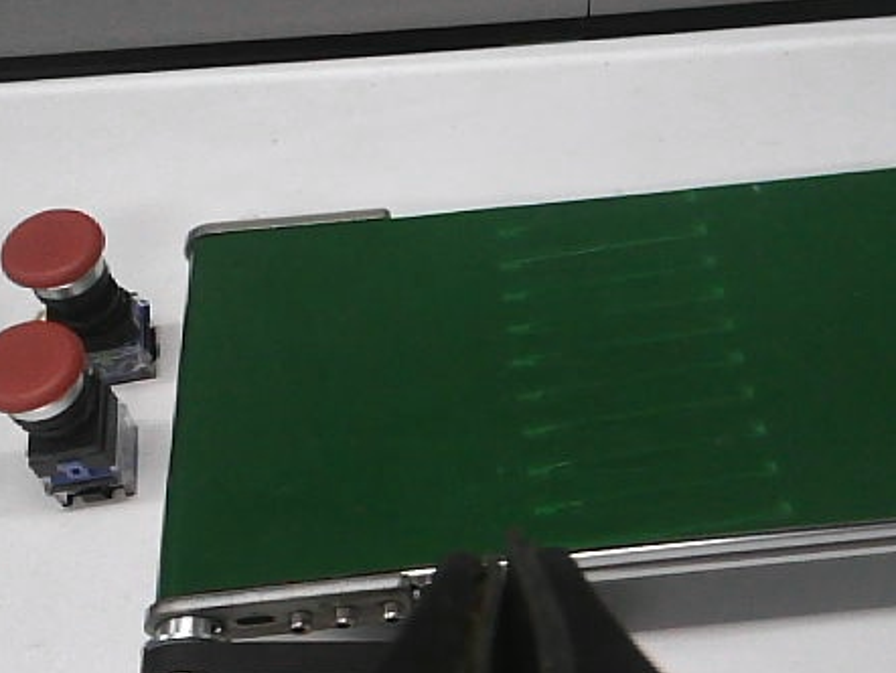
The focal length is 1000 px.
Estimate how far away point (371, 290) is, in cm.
37.0
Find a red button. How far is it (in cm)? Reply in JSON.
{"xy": [53, 250], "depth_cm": 37.7}
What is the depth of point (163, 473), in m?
0.409
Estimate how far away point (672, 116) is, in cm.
51.7
